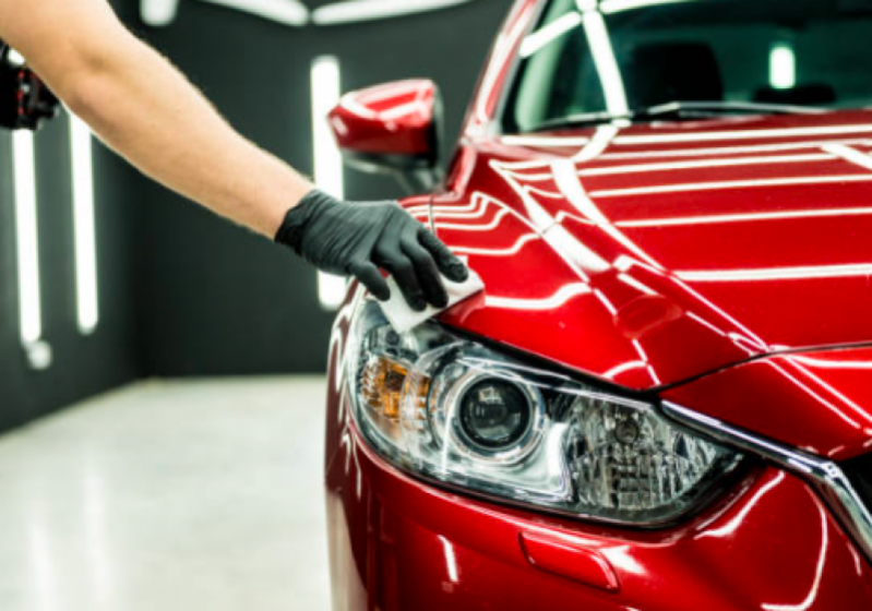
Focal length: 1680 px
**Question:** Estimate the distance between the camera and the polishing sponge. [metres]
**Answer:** 1.86

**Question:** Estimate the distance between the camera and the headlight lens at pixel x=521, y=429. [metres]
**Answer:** 1.80

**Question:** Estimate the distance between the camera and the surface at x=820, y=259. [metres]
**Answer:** 1.81

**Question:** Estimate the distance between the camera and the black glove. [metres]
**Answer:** 1.93

